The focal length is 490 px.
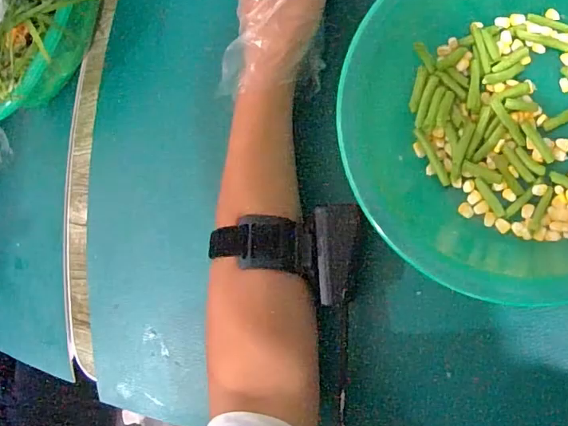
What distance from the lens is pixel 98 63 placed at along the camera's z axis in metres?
0.513

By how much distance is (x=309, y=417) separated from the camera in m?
0.320

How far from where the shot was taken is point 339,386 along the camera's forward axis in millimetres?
346

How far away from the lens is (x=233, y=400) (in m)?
0.322

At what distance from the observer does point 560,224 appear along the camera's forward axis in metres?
0.292

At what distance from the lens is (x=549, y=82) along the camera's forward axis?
30.1 cm

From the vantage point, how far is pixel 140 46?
0.479 metres

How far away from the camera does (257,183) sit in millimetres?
341

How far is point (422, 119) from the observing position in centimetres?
33.0
